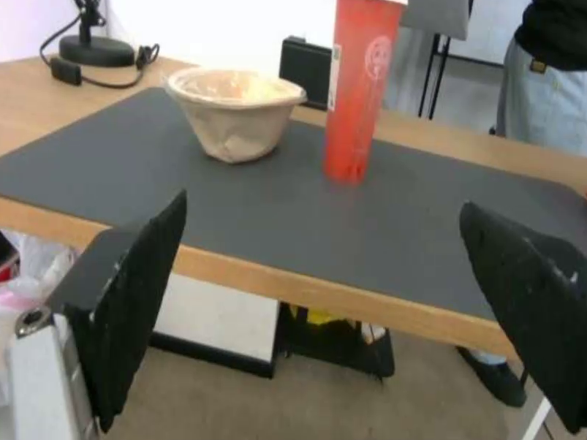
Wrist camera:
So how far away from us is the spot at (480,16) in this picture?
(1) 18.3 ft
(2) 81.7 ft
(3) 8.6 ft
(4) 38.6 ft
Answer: 3
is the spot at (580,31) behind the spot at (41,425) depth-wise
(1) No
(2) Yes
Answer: 2
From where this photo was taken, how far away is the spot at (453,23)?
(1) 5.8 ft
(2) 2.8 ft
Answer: 1
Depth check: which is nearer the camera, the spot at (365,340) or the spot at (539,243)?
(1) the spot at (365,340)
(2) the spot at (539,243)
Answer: 2
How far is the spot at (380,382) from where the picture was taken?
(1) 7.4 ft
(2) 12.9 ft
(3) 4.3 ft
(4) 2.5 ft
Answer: 3
